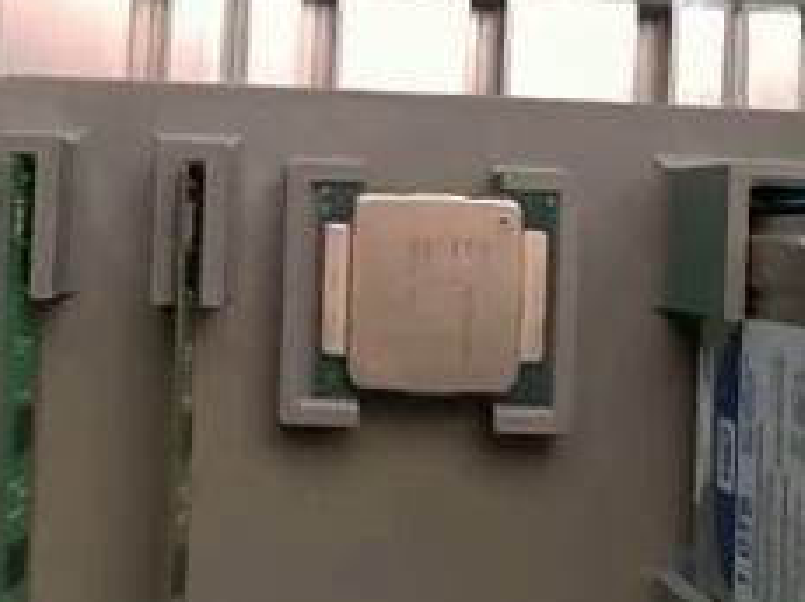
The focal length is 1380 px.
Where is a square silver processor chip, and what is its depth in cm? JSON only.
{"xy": [435, 299], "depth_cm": 30.1}
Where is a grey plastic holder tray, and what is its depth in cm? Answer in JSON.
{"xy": [404, 533], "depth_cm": 31.2}
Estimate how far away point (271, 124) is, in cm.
31.7
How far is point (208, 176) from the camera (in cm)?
29.4
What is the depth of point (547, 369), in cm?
30.4
